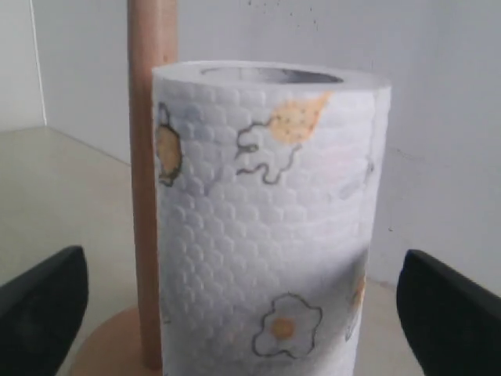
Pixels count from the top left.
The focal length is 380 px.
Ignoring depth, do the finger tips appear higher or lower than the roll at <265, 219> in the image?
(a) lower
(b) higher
a
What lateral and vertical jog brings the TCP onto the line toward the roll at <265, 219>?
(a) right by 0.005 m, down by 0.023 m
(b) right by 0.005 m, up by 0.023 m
b
